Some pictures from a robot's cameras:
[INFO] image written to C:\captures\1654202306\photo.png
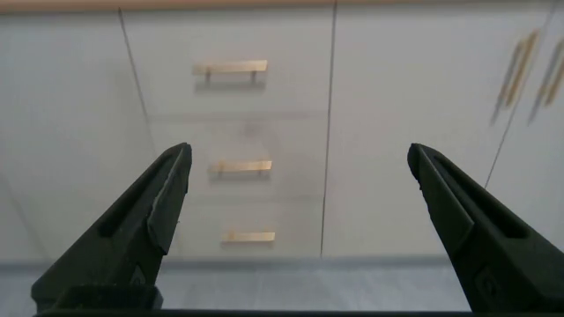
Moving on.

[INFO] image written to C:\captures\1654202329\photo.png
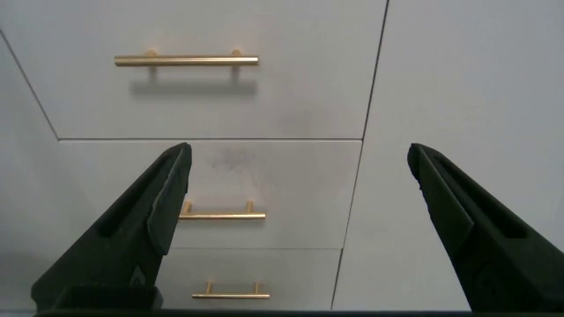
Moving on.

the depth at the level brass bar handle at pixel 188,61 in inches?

Roughly 11.6 in.

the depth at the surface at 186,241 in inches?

Somewhere near 20.2 in.

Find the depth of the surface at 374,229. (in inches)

Approximately 19.7 in.

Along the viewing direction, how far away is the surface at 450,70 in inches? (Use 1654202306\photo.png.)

24.1 in.

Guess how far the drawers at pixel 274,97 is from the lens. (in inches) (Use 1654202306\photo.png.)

Somewhere near 24.4 in.

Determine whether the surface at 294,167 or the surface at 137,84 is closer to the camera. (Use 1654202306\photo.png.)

The surface at 137,84 is nearer the lens.

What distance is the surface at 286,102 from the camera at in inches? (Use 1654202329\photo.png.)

Close to 13.6 in.

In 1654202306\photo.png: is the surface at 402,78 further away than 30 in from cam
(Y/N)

N.

